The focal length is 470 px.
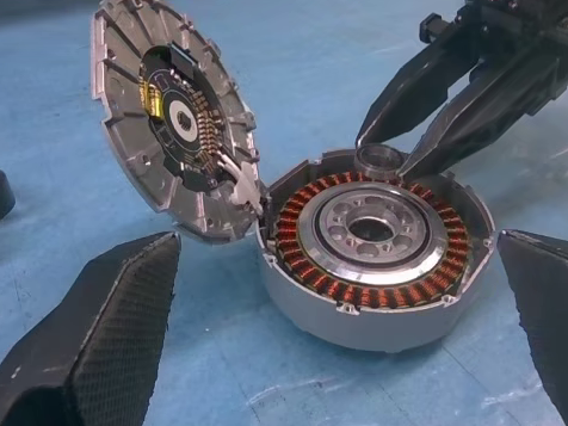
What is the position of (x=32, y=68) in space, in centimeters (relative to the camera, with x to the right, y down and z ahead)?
(-21.5, -12.4, 39.8)

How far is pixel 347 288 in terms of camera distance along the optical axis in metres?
0.173

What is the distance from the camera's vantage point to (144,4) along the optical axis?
0.164 m

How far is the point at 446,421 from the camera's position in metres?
0.164

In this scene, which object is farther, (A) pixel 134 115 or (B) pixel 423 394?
(B) pixel 423 394

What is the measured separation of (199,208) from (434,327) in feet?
0.306

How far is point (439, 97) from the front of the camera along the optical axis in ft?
0.729

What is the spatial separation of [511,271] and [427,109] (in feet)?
0.468

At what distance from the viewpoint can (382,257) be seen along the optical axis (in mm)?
181

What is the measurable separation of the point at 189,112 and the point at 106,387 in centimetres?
12.7

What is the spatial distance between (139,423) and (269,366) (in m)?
0.105

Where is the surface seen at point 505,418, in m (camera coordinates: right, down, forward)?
(0.079, 0.073, 0.164)

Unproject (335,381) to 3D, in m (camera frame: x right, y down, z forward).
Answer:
(0.020, 0.064, 0.177)

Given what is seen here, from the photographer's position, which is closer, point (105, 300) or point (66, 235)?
point (105, 300)

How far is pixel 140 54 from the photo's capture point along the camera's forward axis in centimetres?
15.3

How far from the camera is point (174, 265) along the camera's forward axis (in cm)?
10.2

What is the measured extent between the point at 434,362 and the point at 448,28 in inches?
5.84

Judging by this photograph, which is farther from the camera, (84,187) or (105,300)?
(84,187)

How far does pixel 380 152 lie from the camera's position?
19.8 cm

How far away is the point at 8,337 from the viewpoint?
0.196m

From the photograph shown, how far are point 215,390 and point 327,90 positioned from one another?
0.816 ft

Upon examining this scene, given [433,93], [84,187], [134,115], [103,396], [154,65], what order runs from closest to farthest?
[103,396] < [134,115] < [154,65] < [433,93] < [84,187]

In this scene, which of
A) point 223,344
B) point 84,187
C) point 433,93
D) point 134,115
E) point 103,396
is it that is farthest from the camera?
point 84,187
